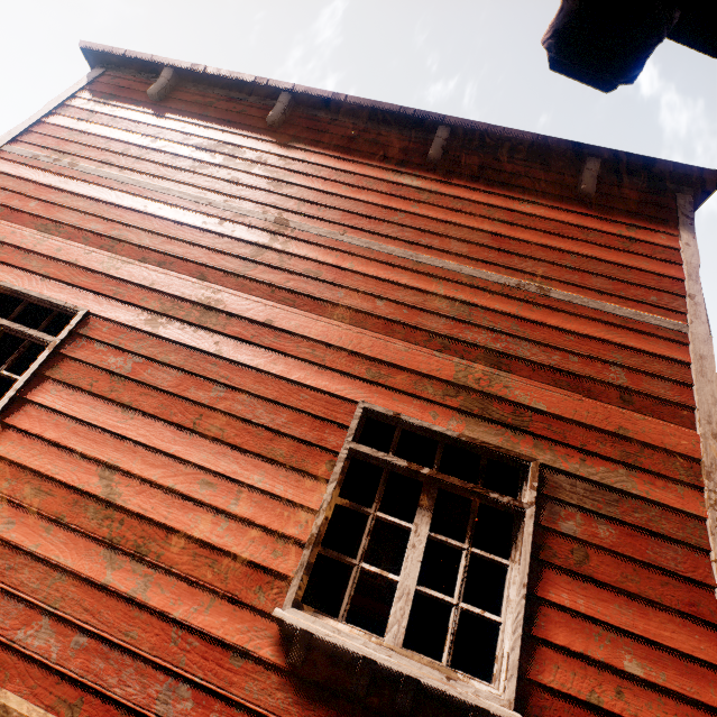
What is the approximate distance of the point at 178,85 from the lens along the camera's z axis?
508 cm

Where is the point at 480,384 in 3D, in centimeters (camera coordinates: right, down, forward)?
(101, 21, 297)

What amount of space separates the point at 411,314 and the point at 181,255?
7.75 ft

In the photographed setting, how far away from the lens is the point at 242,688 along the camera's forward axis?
2.05 metres

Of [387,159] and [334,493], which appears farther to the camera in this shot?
[387,159]

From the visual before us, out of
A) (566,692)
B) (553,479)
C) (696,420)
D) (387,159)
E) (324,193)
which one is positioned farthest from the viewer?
(387,159)

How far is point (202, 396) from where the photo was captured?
2.89 metres

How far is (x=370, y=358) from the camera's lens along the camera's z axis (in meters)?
3.09

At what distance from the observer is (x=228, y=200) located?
4.00 meters

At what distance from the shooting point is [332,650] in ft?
6.92

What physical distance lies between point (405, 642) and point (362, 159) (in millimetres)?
6203

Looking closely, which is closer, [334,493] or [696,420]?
[334,493]

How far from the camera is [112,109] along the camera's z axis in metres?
4.81

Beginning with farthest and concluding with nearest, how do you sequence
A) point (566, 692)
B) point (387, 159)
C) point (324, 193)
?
point (387, 159)
point (324, 193)
point (566, 692)

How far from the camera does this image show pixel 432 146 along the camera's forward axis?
4.35m

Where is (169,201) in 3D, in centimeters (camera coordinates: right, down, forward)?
(-208, -173, 396)

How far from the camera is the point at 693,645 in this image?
218 cm

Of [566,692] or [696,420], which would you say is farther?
[696,420]

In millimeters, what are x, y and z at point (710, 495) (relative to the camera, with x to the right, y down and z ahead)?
(2523, 980, 2572)

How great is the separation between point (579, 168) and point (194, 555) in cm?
551

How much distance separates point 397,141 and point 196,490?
4.52 meters

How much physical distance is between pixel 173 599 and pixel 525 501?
7.94 feet

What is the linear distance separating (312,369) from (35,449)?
2137mm
